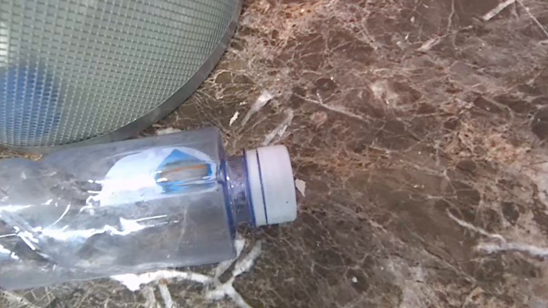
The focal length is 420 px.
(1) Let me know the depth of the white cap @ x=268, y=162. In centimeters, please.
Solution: 17.2 cm
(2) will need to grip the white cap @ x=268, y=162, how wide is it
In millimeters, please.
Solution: 19 mm
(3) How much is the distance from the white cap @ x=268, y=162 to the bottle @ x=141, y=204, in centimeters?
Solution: 5.4 cm
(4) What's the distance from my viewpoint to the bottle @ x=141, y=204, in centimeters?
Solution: 16.4 cm
